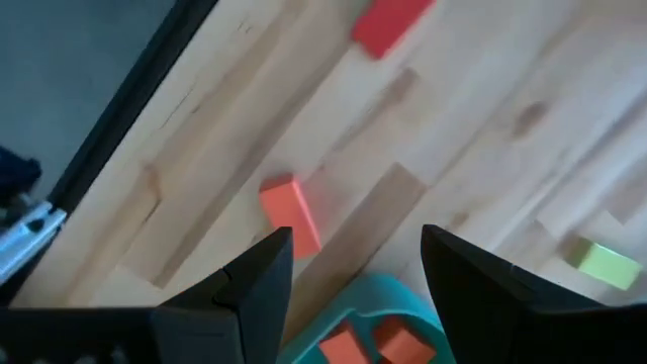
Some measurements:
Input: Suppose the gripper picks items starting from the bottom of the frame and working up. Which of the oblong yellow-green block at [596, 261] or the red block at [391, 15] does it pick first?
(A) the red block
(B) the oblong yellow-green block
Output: B
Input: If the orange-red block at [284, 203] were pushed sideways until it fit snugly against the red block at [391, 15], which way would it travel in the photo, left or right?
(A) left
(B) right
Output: B
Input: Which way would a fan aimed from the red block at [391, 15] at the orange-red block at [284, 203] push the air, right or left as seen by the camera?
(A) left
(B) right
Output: A
